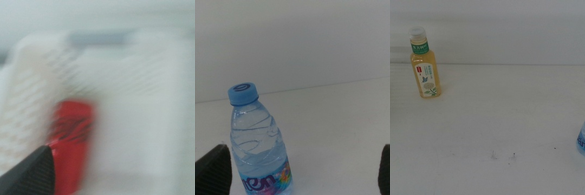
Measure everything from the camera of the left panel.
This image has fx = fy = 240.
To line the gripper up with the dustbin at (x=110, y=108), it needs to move 2.1 centimetres to the left.
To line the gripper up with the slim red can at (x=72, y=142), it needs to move 7.3 centimetres to the left.
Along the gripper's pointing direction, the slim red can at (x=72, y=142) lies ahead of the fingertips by 19.9 centimetres.
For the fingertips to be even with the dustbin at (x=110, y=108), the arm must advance 23.9 centimetres.
